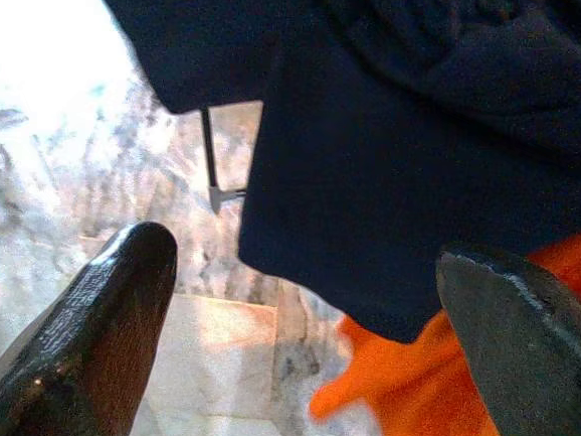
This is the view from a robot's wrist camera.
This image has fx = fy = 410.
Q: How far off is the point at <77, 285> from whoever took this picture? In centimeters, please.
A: around 6.8cm
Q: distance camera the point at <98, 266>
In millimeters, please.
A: around 74mm
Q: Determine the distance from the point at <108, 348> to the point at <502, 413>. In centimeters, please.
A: around 7.0cm
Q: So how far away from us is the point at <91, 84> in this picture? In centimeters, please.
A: around 103.9cm
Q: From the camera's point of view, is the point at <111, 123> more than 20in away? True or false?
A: true
